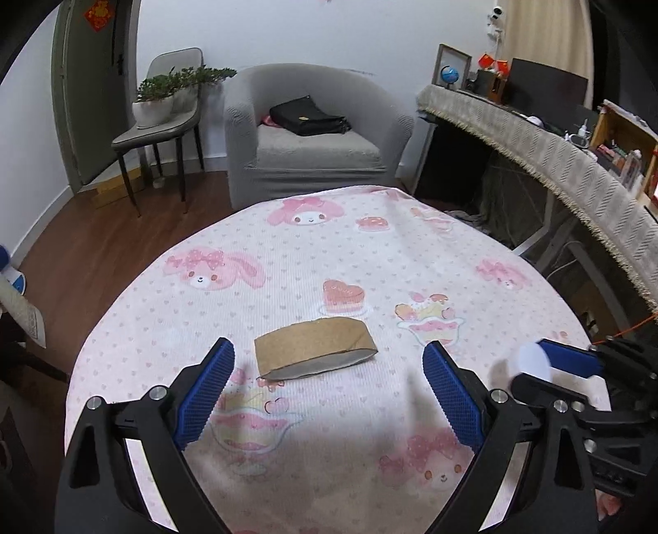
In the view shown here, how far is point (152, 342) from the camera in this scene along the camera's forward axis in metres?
0.130

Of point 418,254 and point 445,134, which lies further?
point 445,134

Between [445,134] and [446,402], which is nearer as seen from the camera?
[446,402]

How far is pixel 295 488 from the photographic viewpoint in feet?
0.293

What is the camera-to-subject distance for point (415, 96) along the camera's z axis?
3.882ft

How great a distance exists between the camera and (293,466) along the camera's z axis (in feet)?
0.320

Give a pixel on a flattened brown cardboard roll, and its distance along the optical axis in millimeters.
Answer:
[314, 347], 117 millimeters

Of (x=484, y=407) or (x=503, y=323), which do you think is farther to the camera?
(x=503, y=323)

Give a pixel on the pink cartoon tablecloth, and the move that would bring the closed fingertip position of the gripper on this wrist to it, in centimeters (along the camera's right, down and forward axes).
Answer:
(312, 263), offset (-1.1, -4.2, 6.4)

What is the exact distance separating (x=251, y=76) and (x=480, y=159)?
1.328 metres

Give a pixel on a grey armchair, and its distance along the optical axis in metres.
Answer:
[312, 136], 0.918 metres

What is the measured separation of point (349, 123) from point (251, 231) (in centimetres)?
103.8

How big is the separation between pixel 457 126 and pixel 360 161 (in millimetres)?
587

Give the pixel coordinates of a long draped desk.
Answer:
[554, 164]

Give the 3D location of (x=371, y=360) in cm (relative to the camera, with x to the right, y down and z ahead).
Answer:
(2.7, 5.3, 14.5)

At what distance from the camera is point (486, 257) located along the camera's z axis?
23.6 cm

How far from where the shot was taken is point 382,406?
0.412 ft

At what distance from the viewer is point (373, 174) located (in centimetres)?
94.6

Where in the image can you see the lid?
[532, 362]

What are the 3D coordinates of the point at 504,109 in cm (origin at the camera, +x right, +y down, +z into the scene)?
(71.9, -65.7, 66.7)

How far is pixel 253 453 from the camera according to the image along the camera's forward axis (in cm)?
9.9

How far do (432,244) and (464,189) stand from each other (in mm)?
1455
